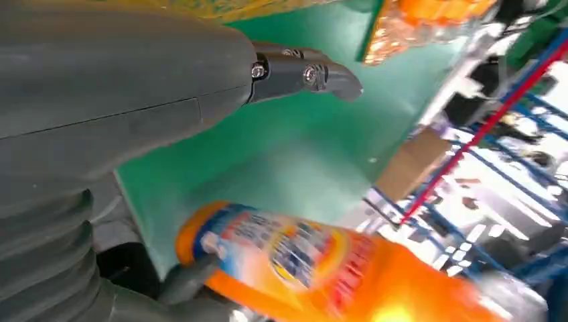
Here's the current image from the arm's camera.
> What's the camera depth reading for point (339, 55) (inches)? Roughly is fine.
14 in
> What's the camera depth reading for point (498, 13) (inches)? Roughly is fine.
24 in
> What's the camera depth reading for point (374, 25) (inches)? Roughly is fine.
14 in
